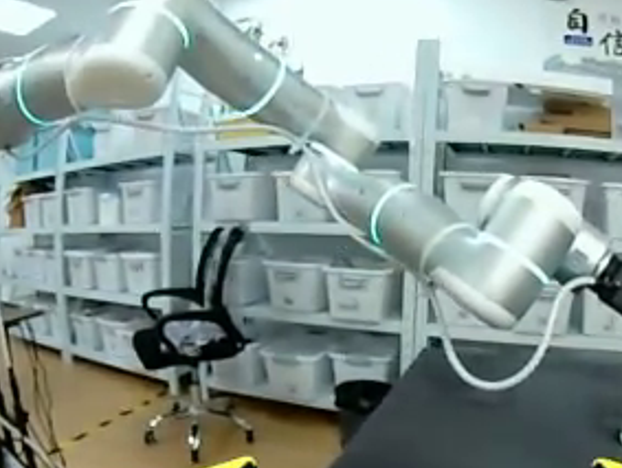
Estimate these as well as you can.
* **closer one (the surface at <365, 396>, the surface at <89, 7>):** the surface at <365, 396>
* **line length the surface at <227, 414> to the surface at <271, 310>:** 0.54 m
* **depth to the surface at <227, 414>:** 2.07 m
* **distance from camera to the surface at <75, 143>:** 3.07 m
